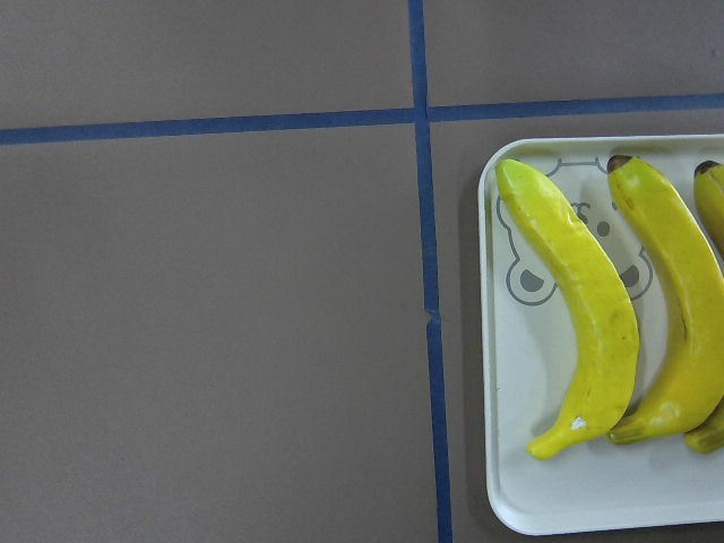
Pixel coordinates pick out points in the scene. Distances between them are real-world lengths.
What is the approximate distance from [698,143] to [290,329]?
0.306 metres

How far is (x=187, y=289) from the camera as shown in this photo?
350 millimetres

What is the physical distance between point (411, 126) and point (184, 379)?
227 mm

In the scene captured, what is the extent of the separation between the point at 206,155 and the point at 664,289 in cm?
32.6

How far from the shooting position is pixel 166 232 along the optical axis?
0.347 meters

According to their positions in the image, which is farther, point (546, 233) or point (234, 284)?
point (234, 284)

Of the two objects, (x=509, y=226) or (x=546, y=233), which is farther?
(x=509, y=226)

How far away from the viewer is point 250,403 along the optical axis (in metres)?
0.355

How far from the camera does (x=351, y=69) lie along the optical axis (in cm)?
34.8

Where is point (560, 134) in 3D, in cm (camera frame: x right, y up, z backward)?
(13.4, 9.6, -35.8)

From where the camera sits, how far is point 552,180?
1.172 feet

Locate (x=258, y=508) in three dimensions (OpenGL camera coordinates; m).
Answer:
(-0.071, -0.159, -0.358)

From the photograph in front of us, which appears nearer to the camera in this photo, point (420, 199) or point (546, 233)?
point (546, 233)

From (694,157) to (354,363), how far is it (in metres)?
0.273

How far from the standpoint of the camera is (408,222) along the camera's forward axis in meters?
0.354

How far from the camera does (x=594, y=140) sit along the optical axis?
13.64 inches

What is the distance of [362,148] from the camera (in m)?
0.351

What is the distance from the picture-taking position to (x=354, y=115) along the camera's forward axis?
0.349m

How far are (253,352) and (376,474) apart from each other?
0.118 m

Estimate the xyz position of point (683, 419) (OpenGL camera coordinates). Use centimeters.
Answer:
(21.3, -9.6, -34.7)

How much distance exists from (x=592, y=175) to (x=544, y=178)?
50mm
